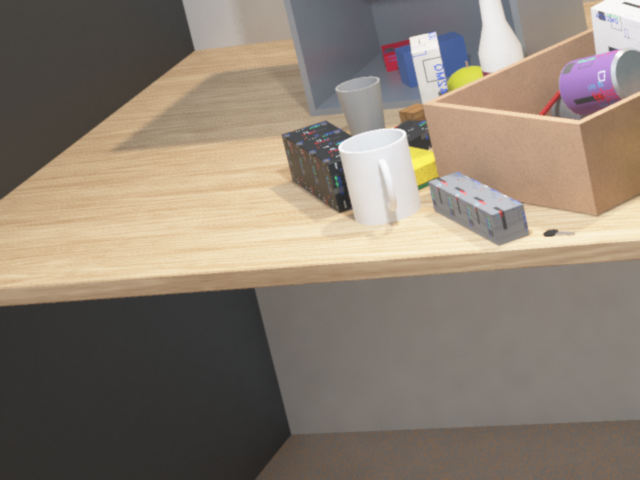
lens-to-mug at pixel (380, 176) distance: 2.90 meters
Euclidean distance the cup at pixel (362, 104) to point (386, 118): 0.19 meters
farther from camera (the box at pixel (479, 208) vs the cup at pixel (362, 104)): the cup
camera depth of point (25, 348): 3.47 meters
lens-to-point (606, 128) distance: 2.76 meters
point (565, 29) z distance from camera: 3.46 meters
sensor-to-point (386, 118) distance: 3.38 meters
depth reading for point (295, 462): 4.19 meters
